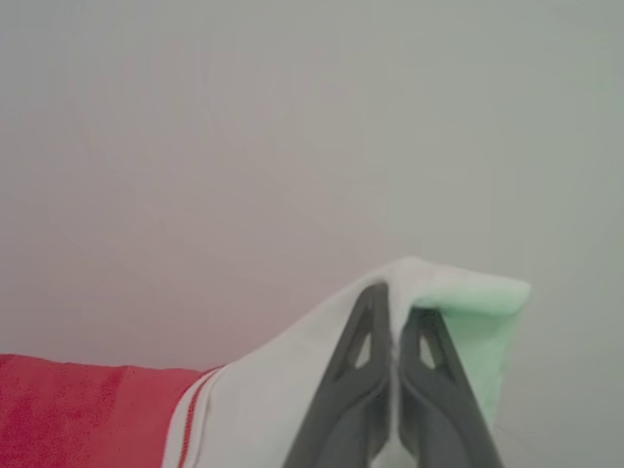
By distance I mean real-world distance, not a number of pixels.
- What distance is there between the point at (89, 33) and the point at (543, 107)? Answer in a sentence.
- Taking depth into account, the point at (89, 33) and the point at (543, 107) are 19.0 centimeters apart.
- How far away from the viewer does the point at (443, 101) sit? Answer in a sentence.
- The z-distance from the camera to the point at (443, 101) is 20.2 centimeters.
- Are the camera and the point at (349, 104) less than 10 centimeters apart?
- no
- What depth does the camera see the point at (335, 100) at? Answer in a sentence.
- Looking through the camera, the point at (335, 100) is about 22.1 centimeters away.
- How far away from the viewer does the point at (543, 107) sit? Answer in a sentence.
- Along the camera's viewing axis, the point at (543, 107) is 18.5 centimeters out.
